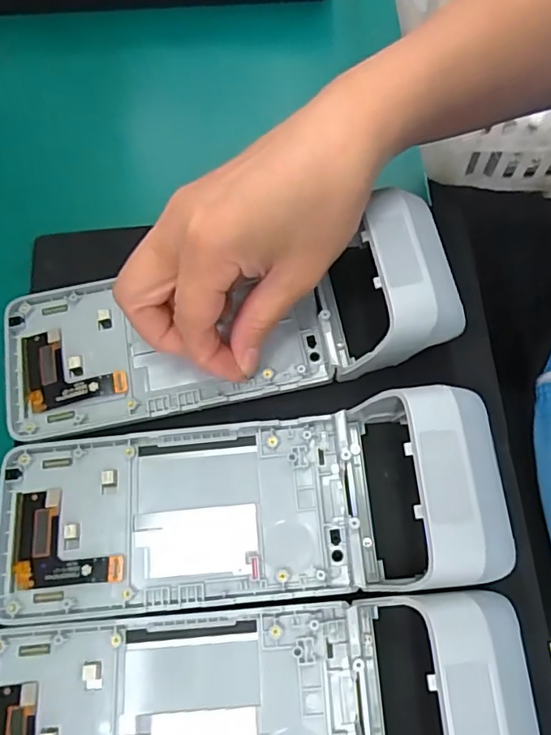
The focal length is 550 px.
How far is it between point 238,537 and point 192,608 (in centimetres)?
3.6

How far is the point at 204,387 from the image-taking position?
28.3cm

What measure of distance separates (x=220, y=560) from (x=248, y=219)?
0.497 ft

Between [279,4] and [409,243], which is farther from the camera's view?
[279,4]

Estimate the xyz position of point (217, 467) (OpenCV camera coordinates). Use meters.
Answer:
(-0.028, 0.049, 0.269)

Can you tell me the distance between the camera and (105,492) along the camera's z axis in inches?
10.47

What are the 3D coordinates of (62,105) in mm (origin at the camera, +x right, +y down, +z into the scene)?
(-152, -188, 411)

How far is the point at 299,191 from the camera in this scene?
0.221 m

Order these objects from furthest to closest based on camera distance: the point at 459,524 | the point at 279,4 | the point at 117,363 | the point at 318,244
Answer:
the point at 279,4 → the point at 117,363 → the point at 318,244 → the point at 459,524

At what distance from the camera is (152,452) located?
0.905ft

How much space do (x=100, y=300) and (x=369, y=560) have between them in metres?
0.195

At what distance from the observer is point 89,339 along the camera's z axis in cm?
29.8

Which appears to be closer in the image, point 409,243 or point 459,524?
point 459,524

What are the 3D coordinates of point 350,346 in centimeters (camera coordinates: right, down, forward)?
(4.0, -1.1, 29.2)

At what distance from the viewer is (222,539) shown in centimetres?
25.6

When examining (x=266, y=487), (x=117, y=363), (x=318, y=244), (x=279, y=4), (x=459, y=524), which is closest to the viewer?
(x=459, y=524)

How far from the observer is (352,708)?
0.748ft

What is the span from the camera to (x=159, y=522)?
26.1 cm

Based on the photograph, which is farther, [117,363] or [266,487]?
[117,363]

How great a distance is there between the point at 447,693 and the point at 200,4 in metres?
0.447

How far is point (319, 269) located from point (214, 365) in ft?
0.219

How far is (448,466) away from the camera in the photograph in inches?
8.45

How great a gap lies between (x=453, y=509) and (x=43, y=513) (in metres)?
0.189
